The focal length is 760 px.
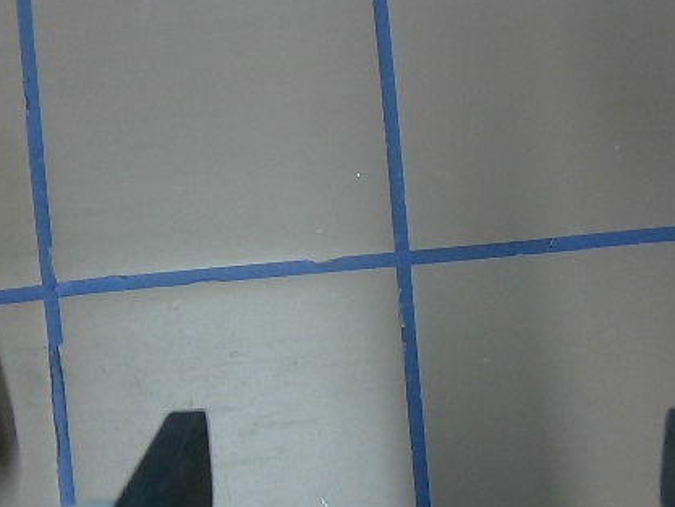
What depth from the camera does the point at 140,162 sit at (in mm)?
522

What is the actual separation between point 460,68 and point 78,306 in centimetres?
30.6

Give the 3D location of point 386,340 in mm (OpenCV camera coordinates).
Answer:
(33, 60, 516)

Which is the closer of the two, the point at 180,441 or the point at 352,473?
the point at 180,441

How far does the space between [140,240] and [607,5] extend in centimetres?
35.5

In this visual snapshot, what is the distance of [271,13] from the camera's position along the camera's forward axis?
1.687ft

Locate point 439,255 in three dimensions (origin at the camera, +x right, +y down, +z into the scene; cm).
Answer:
(6.9, 0.1, 51.2)

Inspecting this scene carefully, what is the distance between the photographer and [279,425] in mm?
521

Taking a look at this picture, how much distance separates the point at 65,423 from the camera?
529 millimetres

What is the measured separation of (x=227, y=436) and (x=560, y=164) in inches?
11.54

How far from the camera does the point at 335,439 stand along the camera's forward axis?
0.519 m

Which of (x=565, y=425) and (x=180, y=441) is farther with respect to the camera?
(x=565, y=425)

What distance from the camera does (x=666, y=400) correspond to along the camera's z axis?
1.662 feet

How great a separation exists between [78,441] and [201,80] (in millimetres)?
260

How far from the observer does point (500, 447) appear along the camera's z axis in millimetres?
513

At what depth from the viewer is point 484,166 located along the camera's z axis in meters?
0.509

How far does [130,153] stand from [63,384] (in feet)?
0.539

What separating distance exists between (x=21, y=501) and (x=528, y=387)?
1.166 ft

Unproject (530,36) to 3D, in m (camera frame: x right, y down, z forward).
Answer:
(0.130, -0.147, 0.505)

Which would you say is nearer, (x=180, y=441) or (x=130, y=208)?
(x=180, y=441)

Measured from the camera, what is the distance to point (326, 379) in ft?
1.702
